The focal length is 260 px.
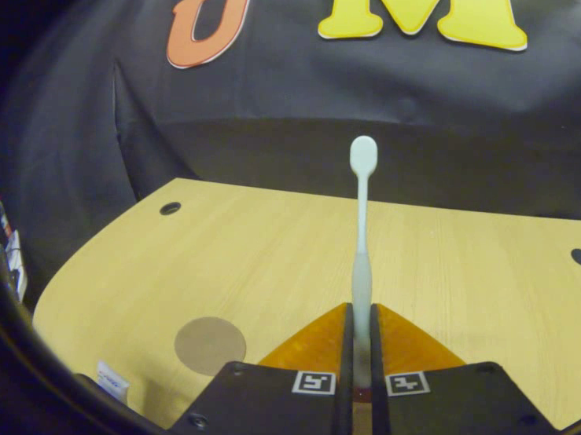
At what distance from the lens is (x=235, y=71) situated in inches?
17.60

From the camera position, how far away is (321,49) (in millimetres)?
356

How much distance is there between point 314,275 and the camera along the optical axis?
352mm

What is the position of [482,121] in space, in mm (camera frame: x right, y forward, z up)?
(298, 291, 177)

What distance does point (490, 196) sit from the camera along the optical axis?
1.206ft

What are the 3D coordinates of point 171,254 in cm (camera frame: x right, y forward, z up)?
(-22.3, 42.7, -7.7)

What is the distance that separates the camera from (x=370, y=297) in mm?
136

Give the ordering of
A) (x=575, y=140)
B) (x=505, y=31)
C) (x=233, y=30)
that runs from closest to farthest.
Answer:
(x=505, y=31) < (x=575, y=140) < (x=233, y=30)

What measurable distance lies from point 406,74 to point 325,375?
0.437 m

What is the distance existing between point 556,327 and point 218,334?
436 millimetres

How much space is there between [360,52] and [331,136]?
0.186 meters

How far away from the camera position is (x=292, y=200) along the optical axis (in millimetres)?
548

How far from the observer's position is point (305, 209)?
1.680 ft

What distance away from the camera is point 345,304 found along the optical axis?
14.3 cm

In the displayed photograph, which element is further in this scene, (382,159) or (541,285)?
(382,159)

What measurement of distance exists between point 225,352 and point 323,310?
0.139 metres

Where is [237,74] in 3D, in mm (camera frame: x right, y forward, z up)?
(-135, 449, 331)

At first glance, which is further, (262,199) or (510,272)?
(262,199)

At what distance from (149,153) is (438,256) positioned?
2.818 ft

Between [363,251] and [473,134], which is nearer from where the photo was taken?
[363,251]

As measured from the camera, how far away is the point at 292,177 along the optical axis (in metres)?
0.549

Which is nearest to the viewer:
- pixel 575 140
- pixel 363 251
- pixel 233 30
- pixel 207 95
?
pixel 363 251

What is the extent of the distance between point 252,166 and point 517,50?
0.600 m
